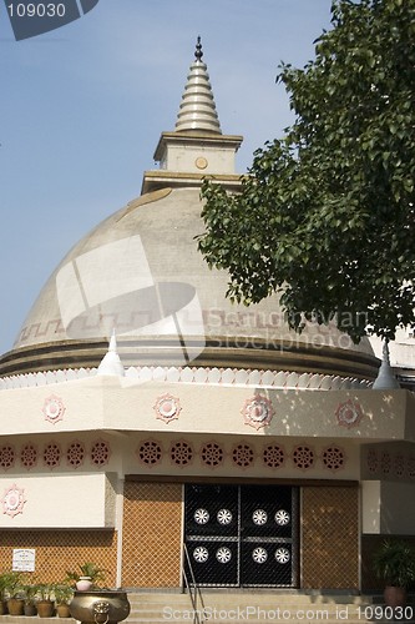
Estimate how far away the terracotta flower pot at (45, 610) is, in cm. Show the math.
Opposite edges: (36, 609), (53, 609)
Physical size ≈ 29.7 cm
Apparent size = 53 - 36 = 17 px
Focal length ≈ 1120 px
Depth = focal length · physical size / apparent size = 1120 · 29.7 / 17 = 1956.7 cm
